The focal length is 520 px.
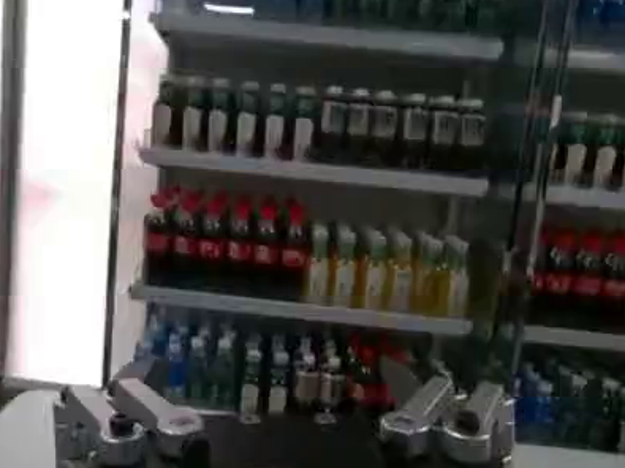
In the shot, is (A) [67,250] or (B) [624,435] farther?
(A) [67,250]

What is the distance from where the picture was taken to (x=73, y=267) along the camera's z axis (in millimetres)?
1973

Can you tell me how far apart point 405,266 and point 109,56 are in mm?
1334

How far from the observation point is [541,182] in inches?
48.17

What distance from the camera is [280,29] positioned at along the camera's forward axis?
1344 millimetres

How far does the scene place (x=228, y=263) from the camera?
1381 millimetres

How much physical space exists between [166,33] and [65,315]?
1.23 metres

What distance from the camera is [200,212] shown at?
1377mm

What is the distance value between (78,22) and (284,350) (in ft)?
4.64

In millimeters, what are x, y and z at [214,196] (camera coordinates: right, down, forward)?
(-290, -108, 1512)

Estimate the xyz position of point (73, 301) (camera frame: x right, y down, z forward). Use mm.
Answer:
(-960, 271, 1993)

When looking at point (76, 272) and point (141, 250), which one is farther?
point (76, 272)

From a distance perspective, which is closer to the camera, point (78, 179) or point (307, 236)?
point (307, 236)

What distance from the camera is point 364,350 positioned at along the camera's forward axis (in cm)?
142.5

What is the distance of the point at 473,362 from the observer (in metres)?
1.39

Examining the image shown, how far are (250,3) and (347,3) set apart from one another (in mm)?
253

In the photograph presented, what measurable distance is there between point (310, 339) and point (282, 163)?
21.30 inches

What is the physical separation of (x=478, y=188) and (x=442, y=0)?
0.49 metres

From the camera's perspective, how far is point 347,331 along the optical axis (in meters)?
1.57

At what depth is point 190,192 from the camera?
151.9 cm

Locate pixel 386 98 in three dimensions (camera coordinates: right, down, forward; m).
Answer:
(0.186, -0.348, 1.385)
